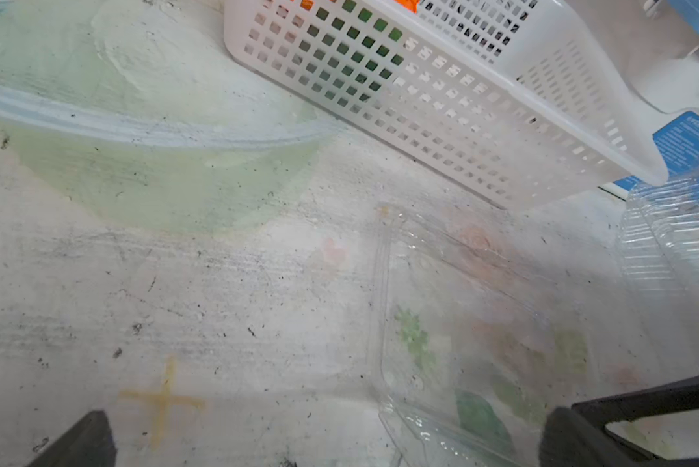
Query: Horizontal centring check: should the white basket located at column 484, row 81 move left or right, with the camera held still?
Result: left
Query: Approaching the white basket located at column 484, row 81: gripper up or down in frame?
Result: up
